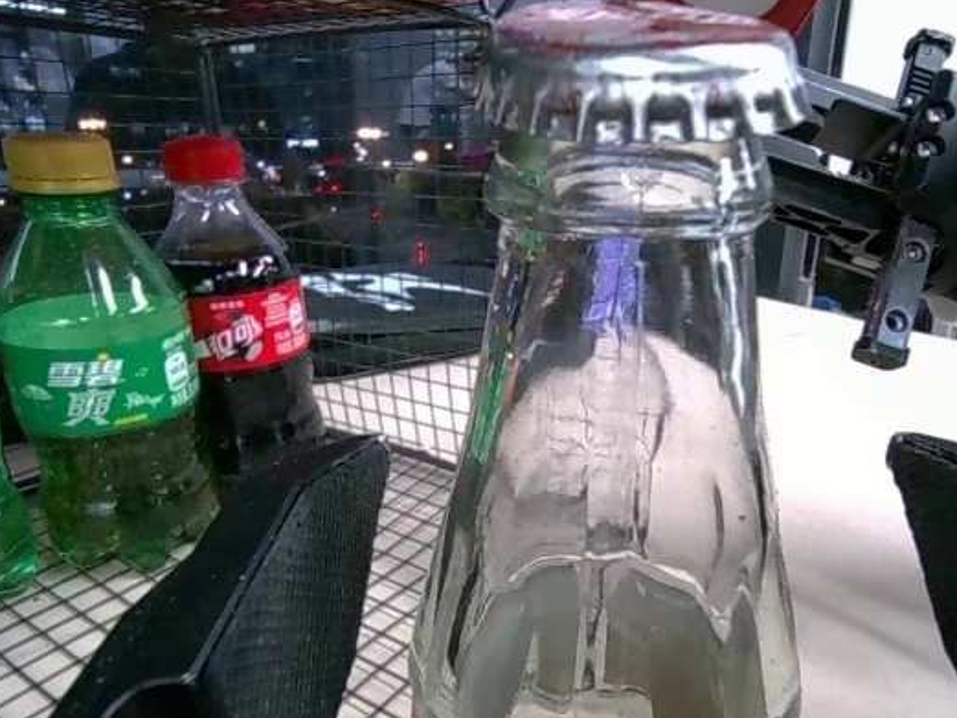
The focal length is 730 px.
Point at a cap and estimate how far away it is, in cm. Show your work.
Position in the image: (45, 162)
Edges: (60, 133), (60, 193)
Size in the image = 193 - 133 = 60 px
Real size ≈ 1.9 cm
Distance = focal length · real size / size in the image = 730 · 1.9 / 60 = 23.1 cm
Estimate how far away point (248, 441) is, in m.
0.322
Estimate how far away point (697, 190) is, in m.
0.076
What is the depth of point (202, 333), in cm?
29.5
